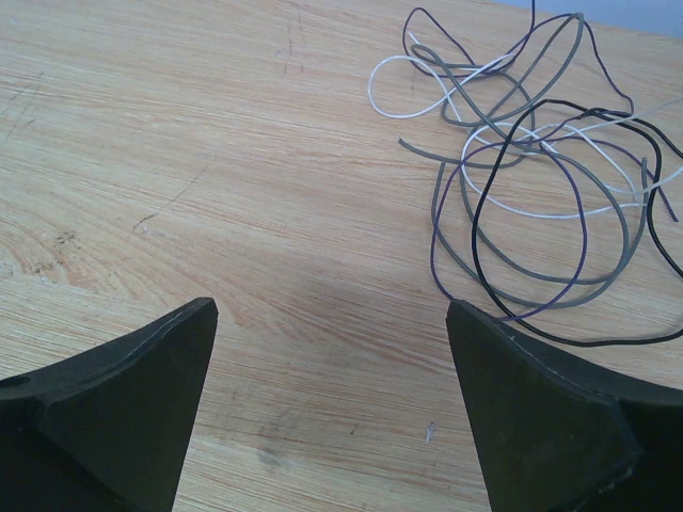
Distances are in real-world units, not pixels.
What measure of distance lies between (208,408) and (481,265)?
16.9 cm

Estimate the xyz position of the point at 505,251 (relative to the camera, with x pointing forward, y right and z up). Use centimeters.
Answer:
(25.6, 9.9, 0.4)

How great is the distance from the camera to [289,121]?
0.297 metres

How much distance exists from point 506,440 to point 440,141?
0.785ft

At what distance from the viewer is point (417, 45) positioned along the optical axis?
0.358 metres

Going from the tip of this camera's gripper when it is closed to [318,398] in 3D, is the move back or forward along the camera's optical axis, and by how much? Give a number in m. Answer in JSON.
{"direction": "forward", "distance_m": 0.053}

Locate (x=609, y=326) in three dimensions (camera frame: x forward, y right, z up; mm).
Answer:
(236, 151, -39)

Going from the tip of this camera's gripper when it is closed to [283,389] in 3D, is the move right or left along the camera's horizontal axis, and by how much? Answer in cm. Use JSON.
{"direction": "left", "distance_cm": 2.4}

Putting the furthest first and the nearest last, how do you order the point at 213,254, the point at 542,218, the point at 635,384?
the point at 542,218 > the point at 213,254 > the point at 635,384

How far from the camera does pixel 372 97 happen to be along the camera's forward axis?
0.318 meters

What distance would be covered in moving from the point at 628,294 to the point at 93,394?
276 mm

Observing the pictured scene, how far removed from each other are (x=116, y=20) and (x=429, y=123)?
268mm

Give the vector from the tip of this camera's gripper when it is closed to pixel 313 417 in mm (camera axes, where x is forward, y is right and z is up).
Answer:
(48, -9, -57)

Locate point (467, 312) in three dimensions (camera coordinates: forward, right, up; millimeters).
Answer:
(131, 39, -17)

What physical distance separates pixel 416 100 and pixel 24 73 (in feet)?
0.941

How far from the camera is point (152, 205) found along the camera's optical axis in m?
0.250

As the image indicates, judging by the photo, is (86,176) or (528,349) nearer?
(528,349)

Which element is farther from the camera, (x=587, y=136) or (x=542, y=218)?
(x=587, y=136)

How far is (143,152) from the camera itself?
0.890 ft

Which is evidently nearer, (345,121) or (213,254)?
(213,254)

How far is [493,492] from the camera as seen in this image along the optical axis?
0.108 m

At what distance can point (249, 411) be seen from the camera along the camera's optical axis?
7.72 inches

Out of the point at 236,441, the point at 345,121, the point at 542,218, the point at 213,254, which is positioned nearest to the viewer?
the point at 236,441

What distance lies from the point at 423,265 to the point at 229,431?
136 mm

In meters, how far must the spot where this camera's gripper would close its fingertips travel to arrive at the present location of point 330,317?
0.076

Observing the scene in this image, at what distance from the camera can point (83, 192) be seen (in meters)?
0.251

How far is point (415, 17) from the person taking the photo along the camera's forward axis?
1.248 ft
